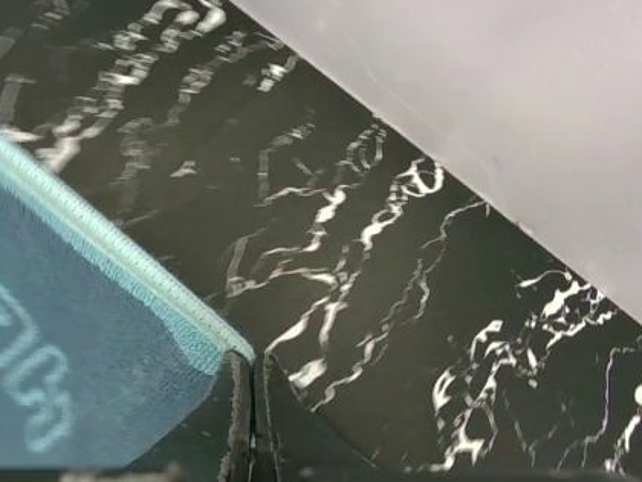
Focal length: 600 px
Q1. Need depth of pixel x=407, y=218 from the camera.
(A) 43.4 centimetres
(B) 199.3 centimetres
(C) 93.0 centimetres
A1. A

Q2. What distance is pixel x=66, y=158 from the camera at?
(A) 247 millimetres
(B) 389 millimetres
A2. B

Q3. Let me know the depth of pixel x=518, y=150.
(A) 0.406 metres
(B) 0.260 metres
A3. A

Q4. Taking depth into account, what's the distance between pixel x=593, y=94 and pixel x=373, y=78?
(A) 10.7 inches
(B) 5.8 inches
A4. B

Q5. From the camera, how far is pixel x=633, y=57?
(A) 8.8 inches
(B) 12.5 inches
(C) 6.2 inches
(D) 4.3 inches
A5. B

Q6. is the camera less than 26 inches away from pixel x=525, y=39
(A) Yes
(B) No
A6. A

